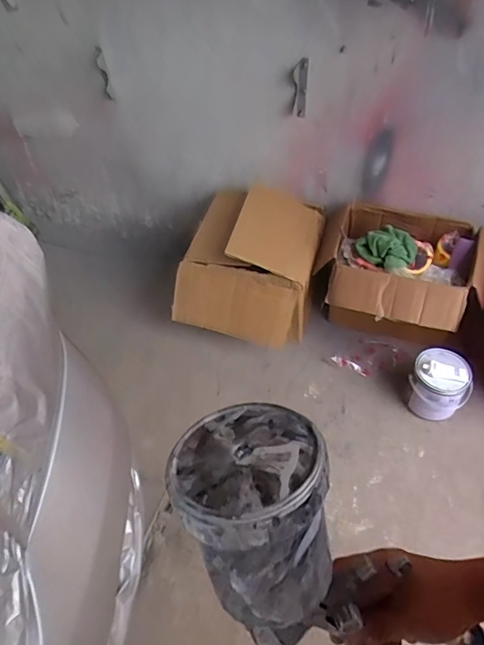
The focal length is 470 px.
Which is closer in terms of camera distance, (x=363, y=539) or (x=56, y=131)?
(x=363, y=539)

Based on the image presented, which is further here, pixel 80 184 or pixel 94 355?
pixel 80 184

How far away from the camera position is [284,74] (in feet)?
4.77

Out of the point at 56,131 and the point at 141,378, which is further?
the point at 56,131

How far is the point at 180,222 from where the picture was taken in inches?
79.77

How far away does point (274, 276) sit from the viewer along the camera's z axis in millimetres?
1477

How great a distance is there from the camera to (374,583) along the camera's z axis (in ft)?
1.22

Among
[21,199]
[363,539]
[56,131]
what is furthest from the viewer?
[21,199]

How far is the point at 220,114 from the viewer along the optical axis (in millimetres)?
1632

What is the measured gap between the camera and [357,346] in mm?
1694

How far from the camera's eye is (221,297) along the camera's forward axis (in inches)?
63.07

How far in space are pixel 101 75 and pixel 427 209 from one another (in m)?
1.25

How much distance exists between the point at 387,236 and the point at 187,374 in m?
0.82

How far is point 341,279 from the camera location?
4.864 ft

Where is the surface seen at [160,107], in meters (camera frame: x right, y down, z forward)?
(-0.297, -0.778, 1.691)

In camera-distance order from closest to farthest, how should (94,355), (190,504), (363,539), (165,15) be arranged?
(190,504)
(363,539)
(165,15)
(94,355)

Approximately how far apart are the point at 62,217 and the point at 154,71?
0.94 m

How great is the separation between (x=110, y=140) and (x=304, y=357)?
44.56 inches

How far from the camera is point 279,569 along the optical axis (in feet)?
0.90

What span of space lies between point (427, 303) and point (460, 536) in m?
0.66

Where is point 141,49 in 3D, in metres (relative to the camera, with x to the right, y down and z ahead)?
(-0.335, -0.913, 1.561)

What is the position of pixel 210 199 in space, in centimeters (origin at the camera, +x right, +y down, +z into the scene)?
(-12.6, -49.6, 188.8)

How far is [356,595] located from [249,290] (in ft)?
4.04
